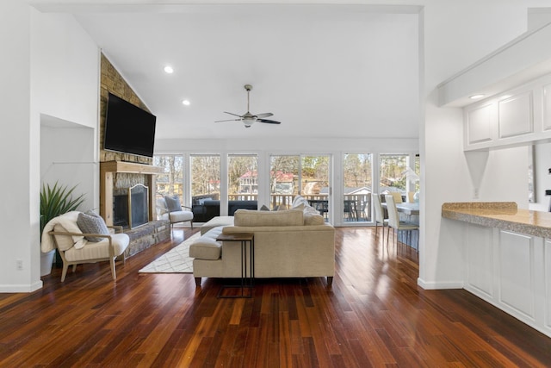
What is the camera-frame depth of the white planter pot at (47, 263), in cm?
355.9
